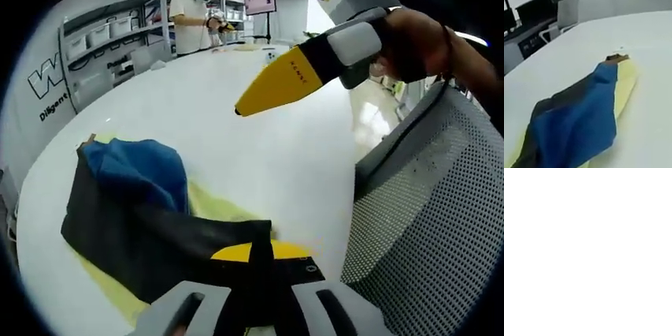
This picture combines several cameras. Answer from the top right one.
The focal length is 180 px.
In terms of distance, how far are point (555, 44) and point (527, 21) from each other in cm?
310.6

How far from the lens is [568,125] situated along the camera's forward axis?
9.83 inches

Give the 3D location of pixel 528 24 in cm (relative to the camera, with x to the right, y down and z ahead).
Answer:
(-102.2, -99.6, 288.6)

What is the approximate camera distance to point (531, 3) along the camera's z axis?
132.47 inches

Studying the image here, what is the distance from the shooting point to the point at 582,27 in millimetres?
1075

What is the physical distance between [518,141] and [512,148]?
0.019 metres

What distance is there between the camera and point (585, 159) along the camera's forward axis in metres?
0.201

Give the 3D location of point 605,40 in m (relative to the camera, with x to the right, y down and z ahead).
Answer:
(0.063, -0.168, 0.694)

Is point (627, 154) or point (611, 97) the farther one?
point (611, 97)

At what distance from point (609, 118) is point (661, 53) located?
0.292 m

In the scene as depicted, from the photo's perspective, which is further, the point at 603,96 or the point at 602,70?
the point at 602,70

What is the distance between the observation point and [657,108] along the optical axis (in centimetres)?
28.1

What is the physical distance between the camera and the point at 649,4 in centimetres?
243.7

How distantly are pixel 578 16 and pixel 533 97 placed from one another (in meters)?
1.904

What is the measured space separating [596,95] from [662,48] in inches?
11.61

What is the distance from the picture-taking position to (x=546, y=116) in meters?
0.234

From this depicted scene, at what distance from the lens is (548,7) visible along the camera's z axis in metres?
3.196

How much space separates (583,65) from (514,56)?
198.6cm

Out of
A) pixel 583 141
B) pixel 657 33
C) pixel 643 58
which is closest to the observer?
pixel 583 141

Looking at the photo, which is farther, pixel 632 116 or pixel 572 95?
pixel 572 95

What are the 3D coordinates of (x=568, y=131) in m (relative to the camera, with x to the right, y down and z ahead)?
(-0.027, 0.062, 0.243)

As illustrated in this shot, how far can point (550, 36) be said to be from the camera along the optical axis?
246.7 centimetres

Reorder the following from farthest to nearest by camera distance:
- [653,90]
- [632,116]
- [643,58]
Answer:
[643,58]
[653,90]
[632,116]
